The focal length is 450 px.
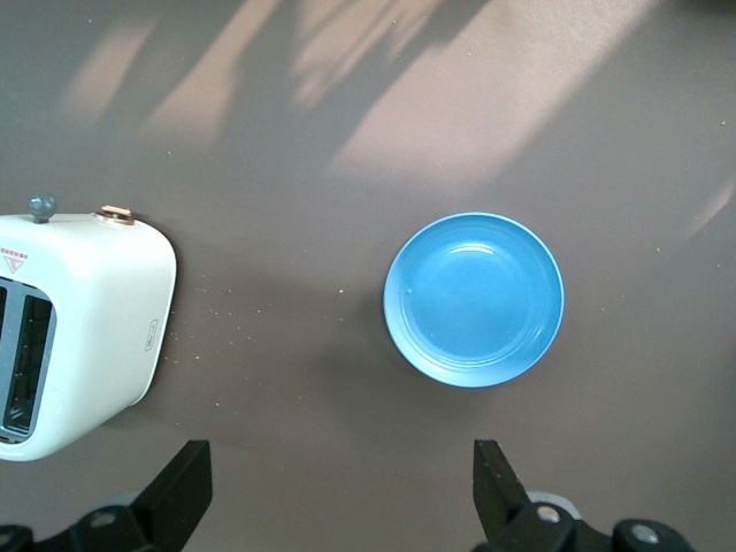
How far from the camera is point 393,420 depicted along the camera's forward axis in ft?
1.797

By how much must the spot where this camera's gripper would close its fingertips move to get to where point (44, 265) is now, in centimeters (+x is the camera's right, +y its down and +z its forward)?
(-26.8, -7.5, 21.1)

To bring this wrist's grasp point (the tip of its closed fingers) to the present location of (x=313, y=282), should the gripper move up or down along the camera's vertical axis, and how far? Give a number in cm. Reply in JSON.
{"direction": "up", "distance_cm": 6.0}

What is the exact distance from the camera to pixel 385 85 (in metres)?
0.497

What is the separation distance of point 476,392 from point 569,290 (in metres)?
0.163

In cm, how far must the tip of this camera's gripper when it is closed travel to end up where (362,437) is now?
41.1

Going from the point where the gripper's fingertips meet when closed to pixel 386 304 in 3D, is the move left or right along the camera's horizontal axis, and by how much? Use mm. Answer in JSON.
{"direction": "right", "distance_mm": 27}

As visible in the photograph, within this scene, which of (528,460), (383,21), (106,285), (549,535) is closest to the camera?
(549,535)

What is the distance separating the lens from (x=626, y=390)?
52.6 centimetres

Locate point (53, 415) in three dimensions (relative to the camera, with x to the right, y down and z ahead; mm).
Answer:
(-286, 121, 396)

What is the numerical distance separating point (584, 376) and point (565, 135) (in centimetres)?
28.1

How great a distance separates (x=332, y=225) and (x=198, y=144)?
184mm

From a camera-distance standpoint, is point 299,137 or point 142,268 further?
point 299,137

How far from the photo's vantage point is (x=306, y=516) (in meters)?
0.572

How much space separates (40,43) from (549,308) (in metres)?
0.658

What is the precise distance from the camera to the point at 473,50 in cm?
48.7

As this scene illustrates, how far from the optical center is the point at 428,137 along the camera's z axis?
502mm

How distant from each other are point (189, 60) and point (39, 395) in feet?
1.250

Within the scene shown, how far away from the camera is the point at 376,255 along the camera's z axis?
0.523 metres

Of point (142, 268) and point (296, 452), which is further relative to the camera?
point (296, 452)

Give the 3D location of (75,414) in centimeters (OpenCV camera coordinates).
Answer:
(-27.7, 12.5, 41.3)

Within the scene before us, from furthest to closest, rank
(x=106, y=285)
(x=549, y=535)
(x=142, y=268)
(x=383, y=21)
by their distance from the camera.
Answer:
(x=383, y=21) → (x=142, y=268) → (x=106, y=285) → (x=549, y=535)

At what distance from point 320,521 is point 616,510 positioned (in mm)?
372

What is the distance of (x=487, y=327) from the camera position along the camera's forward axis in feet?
1.697

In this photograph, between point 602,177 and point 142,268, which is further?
point 602,177

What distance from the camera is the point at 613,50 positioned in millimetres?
478

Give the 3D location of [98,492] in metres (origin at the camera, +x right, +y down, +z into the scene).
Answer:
(-0.363, 0.282, 0.586)
